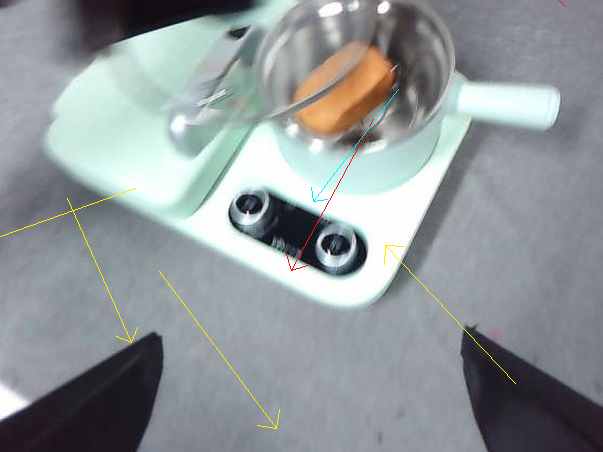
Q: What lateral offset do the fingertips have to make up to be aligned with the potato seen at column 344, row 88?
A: 2.5 cm to the right, approximately.
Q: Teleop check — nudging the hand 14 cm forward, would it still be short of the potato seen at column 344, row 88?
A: Yes.
